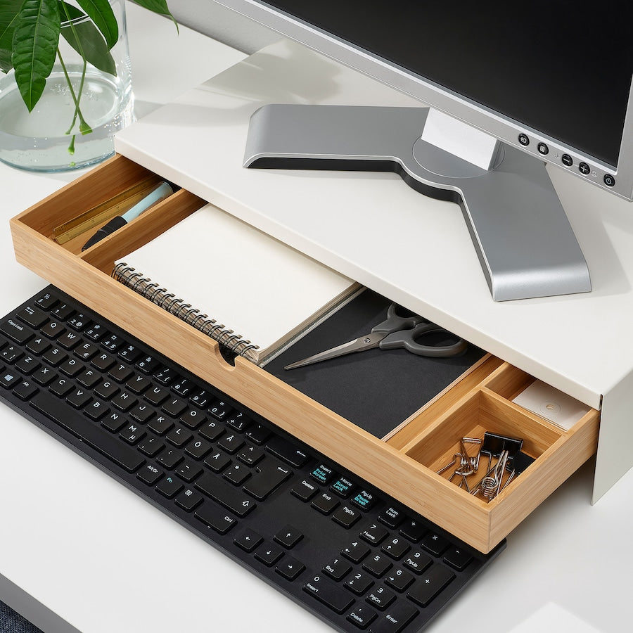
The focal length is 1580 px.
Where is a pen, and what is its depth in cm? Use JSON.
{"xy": [131, 213], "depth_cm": 130.5}
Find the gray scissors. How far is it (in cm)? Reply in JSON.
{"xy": [393, 338], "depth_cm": 118.9}
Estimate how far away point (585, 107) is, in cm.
108.2
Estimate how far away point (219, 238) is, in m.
1.260
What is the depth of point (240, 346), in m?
1.171
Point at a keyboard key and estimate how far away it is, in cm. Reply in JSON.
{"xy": [88, 432], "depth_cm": 118.1}
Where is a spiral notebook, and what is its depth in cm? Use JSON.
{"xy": [234, 283], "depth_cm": 122.1}
